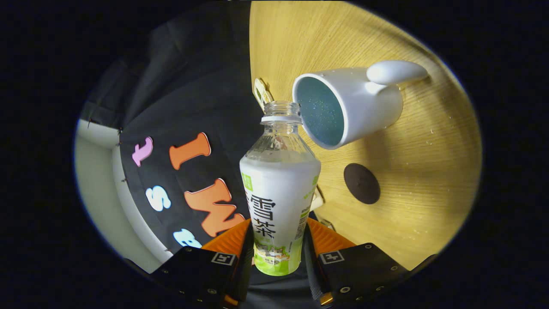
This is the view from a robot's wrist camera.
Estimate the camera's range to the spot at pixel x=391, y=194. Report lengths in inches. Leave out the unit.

7.1

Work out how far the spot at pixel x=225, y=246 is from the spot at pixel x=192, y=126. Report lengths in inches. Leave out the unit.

33.8

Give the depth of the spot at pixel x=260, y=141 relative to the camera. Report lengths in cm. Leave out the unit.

9.6

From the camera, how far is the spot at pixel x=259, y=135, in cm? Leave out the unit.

74.8

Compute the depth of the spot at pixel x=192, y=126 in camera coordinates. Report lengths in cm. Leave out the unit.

72.3

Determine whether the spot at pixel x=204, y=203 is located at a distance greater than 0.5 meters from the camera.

yep

